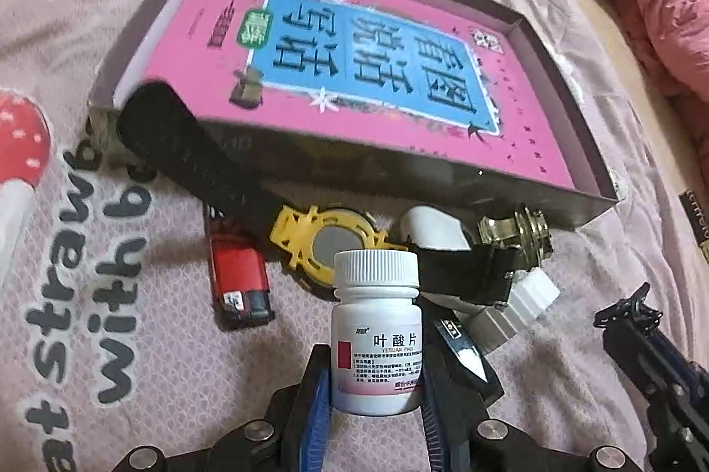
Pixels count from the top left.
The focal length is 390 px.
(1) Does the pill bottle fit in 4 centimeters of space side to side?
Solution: Yes
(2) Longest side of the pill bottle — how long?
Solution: Somewhere around 4.7 centimeters.
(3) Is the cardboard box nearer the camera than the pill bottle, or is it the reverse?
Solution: Going with the pill bottle.
